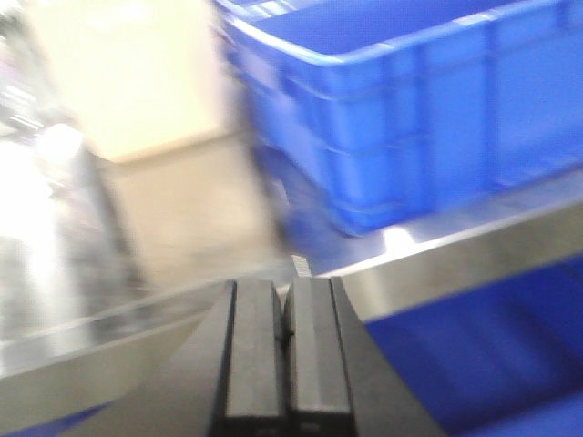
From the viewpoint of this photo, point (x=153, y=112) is 672 mm away.
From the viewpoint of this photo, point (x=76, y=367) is 338 mm away.
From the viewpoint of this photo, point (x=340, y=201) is 412 mm away.
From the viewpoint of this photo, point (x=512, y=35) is 359 mm away.
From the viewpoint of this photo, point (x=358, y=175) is 377 mm away.
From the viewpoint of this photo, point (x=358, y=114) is 352 mm away.
